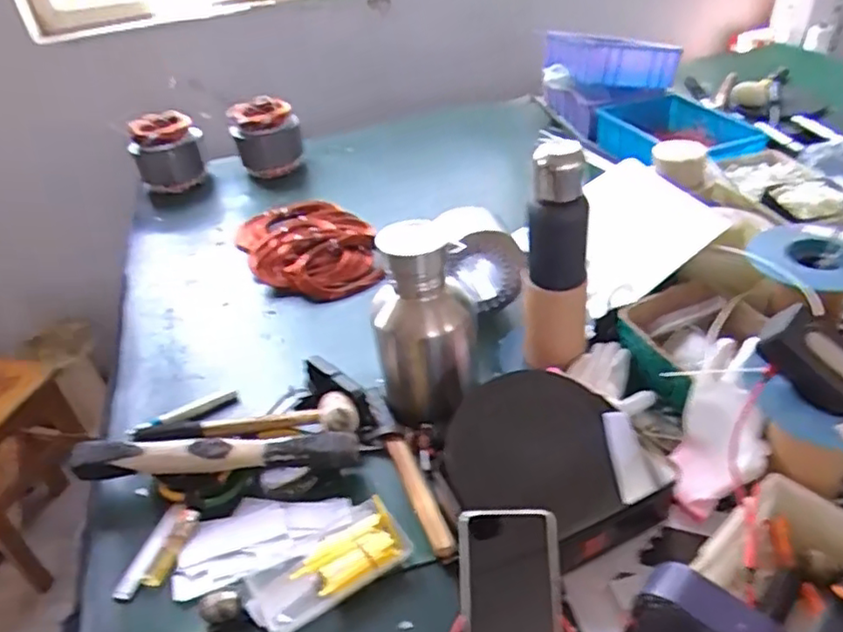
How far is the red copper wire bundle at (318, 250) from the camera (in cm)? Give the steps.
Edges: (235, 245), (374, 245)
Real span ≈ 24.1 cm
Apparent span = 374 - 235 = 139 px
Focal length ≈ 650 px
Distance = focal length · real span / apparent span = 650 · 24.1 / 139 = 112.7 cm
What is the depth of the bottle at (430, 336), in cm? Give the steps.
Edges: (423, 219), (423, 424)
Real span ≈ 24.3 cm
Apparent span = 424 - 219 = 205 px
Distance = focal length · real span / apparent span = 650 · 24.3 / 205 = 77.0 cm
